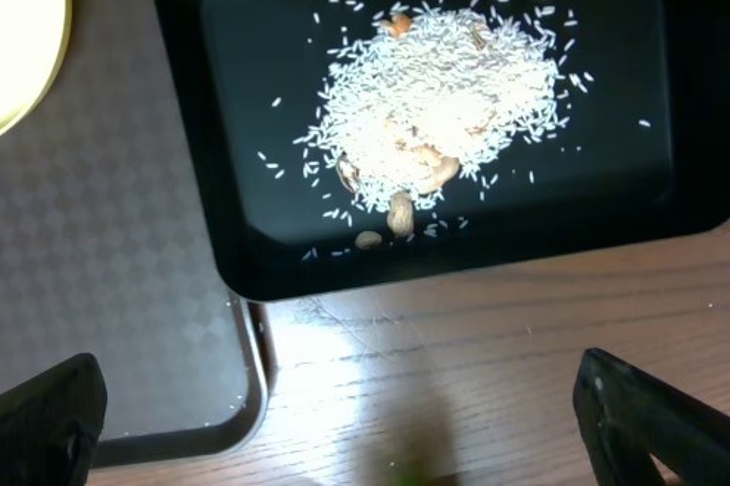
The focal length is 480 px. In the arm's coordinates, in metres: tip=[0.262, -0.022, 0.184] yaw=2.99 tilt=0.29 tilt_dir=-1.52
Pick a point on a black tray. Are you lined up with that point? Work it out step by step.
Black tray: at (639, 183)
Spot straight below the gripper: (351, 230)
Offset right in the image ≈ 0.165 m
Offset up in the image ≈ 0.030 m
Image right, in the arm's axes = (cos(yaw), sin(yaw)) = (cos(2.99), sin(2.99)) = (-0.989, 0.151)
Image up, in the arm's axes = (-sin(yaw), cos(yaw)) = (-0.151, -0.989)
Move = offset right × image right + offset up × image up = 0.165 × (-0.989, 0.151) + 0.030 × (-0.151, -0.989) = (-0.168, -0.005) m
Target = tip + move = (0.262, -0.022) + (-0.168, -0.005) = (0.094, -0.027) m
Length of the move = √((-0.168)² + (-0.005)²) = 0.168 m
Lined up (within 0.02 m)? 0.168 ≥ 0.02, so no
